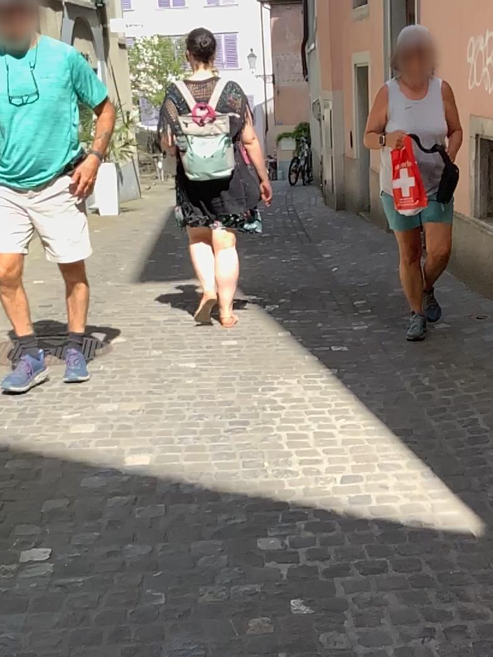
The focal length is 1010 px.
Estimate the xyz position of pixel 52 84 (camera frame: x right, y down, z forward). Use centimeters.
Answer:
(-86, -109, 470)

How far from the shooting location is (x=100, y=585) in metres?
2.85

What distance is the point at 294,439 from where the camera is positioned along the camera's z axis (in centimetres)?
402

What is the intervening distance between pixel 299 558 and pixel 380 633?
49 cm

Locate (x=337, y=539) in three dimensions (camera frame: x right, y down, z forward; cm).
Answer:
(28, 66, 312)

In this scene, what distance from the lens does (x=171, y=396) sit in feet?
15.1

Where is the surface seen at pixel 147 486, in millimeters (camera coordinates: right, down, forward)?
(-347, 559, 3584)

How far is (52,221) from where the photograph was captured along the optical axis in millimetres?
4940

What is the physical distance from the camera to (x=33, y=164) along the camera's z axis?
469cm

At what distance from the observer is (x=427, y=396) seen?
4.45 metres

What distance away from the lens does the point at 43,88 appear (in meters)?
4.65

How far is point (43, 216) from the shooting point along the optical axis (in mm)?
4917

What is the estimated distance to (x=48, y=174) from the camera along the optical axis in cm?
478
